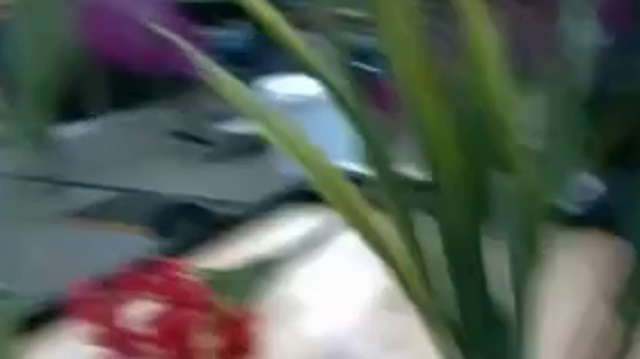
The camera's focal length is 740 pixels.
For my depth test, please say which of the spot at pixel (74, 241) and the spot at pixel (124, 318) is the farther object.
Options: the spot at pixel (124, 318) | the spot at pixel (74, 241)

the spot at pixel (74, 241)

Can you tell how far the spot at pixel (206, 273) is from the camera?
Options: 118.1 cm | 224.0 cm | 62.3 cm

62.3 cm

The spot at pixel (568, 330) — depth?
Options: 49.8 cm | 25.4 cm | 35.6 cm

49.8 cm

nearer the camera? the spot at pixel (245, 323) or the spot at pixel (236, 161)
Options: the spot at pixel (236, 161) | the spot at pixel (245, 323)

the spot at pixel (245, 323)

